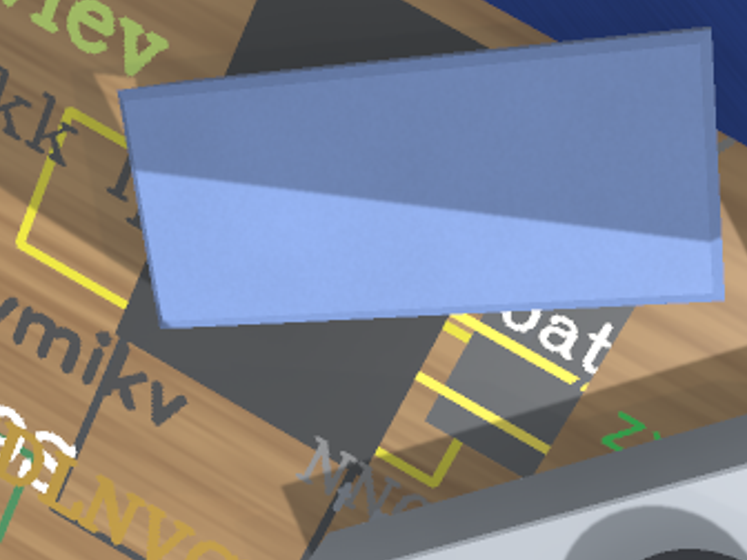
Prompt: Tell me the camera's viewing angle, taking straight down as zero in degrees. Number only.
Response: 22

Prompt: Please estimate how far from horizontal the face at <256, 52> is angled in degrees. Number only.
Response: 0

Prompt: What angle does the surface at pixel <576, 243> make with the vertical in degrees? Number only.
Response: 90

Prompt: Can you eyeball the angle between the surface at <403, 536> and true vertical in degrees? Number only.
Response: 0

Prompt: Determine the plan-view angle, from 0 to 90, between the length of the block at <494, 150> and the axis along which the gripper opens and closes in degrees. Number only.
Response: 6

